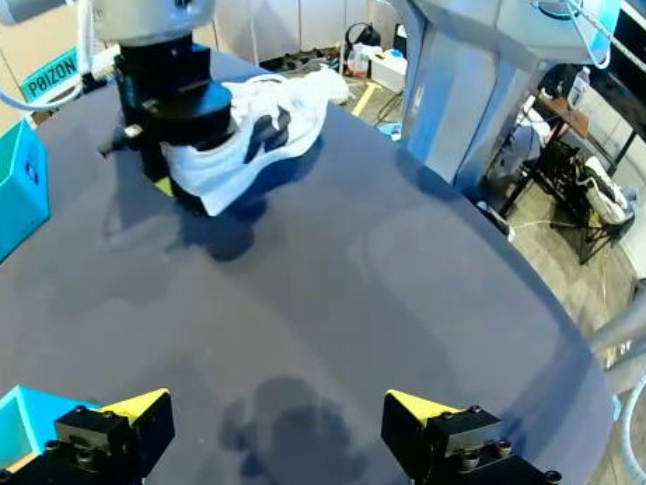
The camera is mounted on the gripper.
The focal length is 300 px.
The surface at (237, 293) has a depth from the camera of thirty-five centimetres.
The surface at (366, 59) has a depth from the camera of two hundred twenty-two centimetres.
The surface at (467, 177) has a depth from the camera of eighty-eight centimetres.
